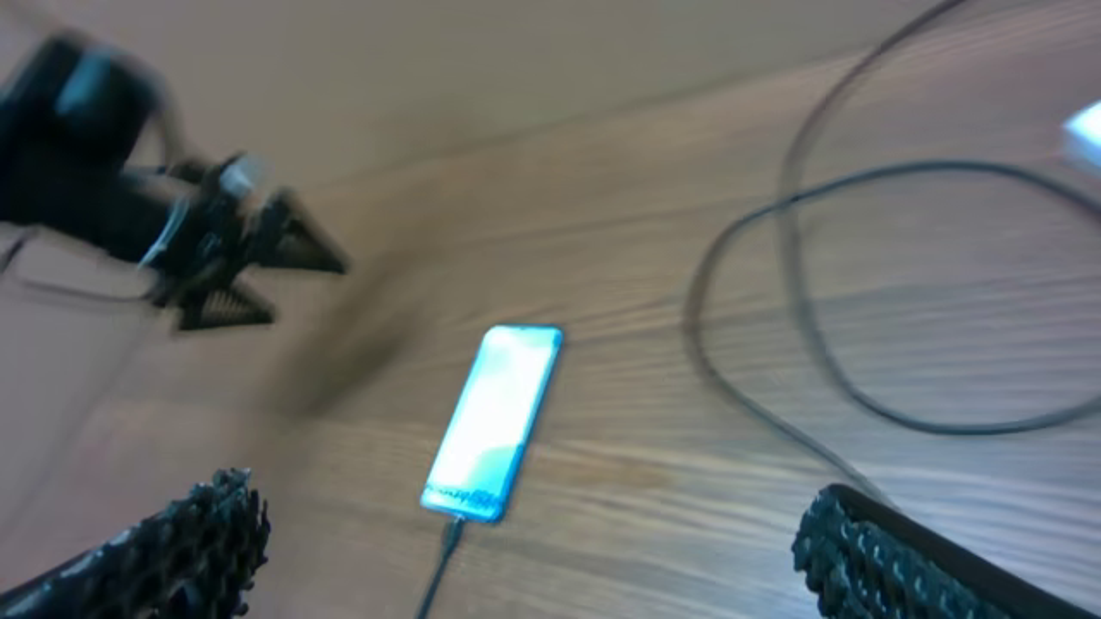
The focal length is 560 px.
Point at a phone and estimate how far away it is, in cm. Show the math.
Location: (479, 456)
Opposite edges: (459, 515), (524, 325)
Span in pixels = sqrt((524 - 459)^2 + (515 - 325)^2) = 201 px
True span ≈ 15.9 cm
Distance = focal length * true span / span in pixels = 560 * 15.9 / 201 = 44.3 cm
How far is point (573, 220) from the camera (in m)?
0.533
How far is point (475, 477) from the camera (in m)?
0.412
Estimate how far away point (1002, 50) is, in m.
0.416
